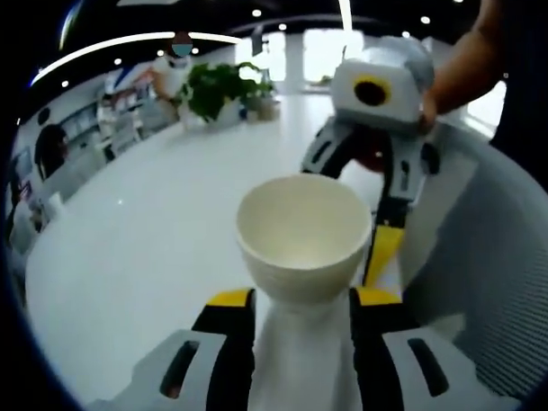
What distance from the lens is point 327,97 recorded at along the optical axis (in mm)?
1455

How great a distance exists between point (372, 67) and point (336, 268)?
145mm

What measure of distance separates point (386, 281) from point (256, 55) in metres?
2.413

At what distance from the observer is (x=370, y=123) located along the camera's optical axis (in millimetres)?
149

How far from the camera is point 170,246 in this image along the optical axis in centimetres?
24.7

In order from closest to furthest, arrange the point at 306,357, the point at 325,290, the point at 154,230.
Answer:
the point at 325,290 < the point at 306,357 < the point at 154,230

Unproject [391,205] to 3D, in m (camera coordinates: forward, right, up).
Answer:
(0.137, 0.097, 0.000)

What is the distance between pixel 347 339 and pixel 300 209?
125 millimetres

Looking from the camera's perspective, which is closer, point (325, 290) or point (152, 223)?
point (325, 290)

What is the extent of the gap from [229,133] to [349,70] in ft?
2.032

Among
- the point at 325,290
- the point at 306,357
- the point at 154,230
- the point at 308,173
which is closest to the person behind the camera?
the point at 325,290

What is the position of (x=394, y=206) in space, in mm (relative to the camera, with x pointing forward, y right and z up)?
(136, 99, -1)

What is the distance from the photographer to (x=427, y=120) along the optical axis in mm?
135

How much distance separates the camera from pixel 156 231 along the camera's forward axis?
27.6cm

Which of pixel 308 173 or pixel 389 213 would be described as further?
pixel 308 173

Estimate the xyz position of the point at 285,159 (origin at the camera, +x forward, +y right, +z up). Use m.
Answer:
(0.426, 0.026, 0.104)

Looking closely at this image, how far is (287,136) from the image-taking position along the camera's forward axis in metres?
0.566

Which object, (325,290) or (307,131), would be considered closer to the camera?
(325,290)

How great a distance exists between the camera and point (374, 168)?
0.703 feet

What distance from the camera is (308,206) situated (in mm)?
136

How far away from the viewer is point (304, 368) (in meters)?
0.117

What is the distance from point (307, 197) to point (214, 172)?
1.077 feet

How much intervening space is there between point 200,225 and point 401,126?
28.5 centimetres
